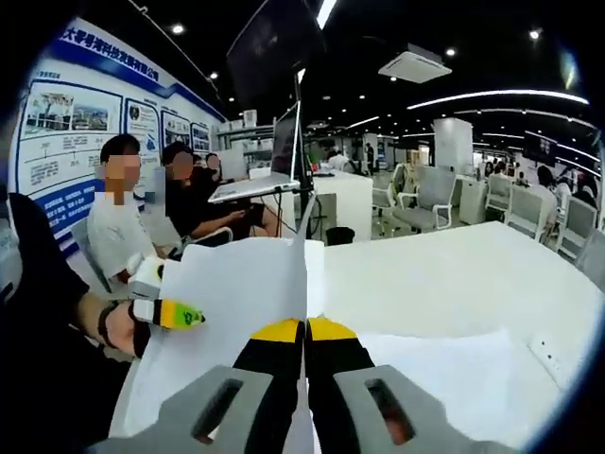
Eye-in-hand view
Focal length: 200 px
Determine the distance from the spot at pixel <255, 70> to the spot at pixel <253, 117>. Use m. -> 4.14 metres
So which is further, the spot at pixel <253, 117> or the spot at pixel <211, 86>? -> The spot at pixel <253, 117>
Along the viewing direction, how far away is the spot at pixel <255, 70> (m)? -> 0.59 metres
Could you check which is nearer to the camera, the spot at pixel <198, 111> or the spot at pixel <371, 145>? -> The spot at pixel <198, 111>
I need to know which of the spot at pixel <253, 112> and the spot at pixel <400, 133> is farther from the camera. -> The spot at pixel <400, 133>
